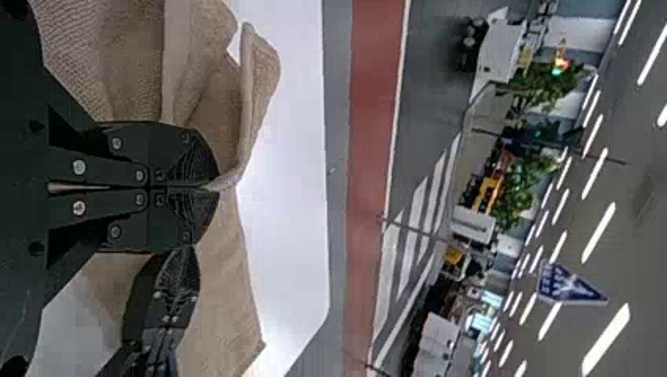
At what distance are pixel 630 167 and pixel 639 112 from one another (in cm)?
126.1

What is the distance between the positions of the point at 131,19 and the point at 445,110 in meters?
5.016

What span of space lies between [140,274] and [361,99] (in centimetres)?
239.0

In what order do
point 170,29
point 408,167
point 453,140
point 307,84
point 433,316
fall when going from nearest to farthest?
point 170,29 → point 307,84 → point 408,167 → point 453,140 → point 433,316

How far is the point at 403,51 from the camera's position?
9.742 feet

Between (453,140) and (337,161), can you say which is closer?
(337,161)

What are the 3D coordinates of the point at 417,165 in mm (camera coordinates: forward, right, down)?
(4397, 1082, -276)

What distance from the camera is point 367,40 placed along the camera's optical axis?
2.378 metres

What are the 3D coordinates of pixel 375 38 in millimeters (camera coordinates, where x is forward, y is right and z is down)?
(2462, 301, -1080)

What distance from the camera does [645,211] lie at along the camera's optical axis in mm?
4338

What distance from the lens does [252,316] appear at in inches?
19.54

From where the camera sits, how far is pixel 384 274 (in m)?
4.585

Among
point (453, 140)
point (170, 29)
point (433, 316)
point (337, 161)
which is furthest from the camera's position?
point (433, 316)

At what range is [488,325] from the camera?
966.4 cm

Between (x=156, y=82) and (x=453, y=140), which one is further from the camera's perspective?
(x=453, y=140)

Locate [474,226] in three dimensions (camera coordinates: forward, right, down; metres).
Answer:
(7.145, 2.955, 0.841)

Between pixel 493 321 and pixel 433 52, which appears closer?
pixel 433 52

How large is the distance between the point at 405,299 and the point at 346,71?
490.4cm

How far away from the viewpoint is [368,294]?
4303 millimetres

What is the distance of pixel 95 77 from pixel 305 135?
29.1 cm

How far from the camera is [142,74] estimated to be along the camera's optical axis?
0.274m

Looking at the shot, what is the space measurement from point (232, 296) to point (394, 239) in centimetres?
416.8

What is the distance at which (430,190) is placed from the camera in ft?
17.785
